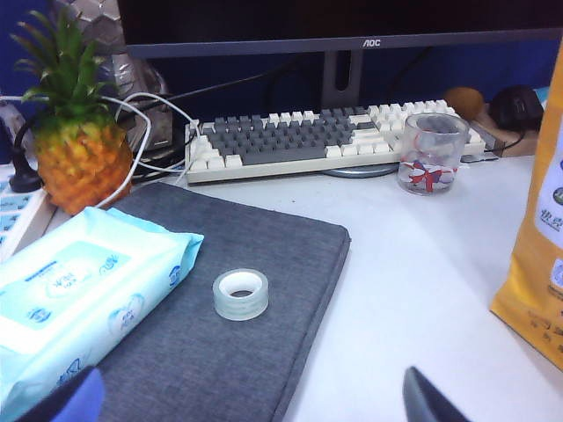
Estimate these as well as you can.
In this image, is the bag at (529, 302) less than 700 millimeters from the tips of the fingers? -> yep
